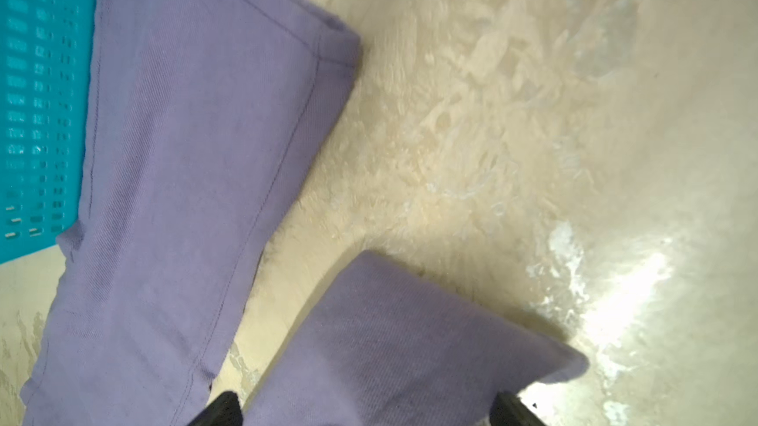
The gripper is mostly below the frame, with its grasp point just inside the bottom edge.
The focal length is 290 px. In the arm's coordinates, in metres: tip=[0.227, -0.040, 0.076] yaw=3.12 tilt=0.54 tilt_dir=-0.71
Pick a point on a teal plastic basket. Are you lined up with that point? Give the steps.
Teal plastic basket: pixel (21, 29)
Going straight down, the gripper lands at: (398, 367)
Error right in the image ≈ -0.246 m
Error up in the image ≈ 0.163 m
Image right, in the arm's axes = (cos(yaw), sin(yaw)) = (cos(3.12), sin(3.12)) = (-1.000, 0.022)
Image up, in the arm's axes = (-sin(yaw), cos(yaw)) = (-0.022, -1.000)
Move = error right × image right + error up × image up = -0.246 × (-1.000, 0.022) + 0.163 × (-0.022, -1.000) = (0.242, -0.168) m
New position = tip + move = (0.227, -0.040) + (0.242, -0.168) = (0.469, -0.208) m
Length of the move = √(0.242² + (-0.168)²) = 0.295 m
Lined up (within 0.02 m)? 0.295 ≥ 0.02, so no
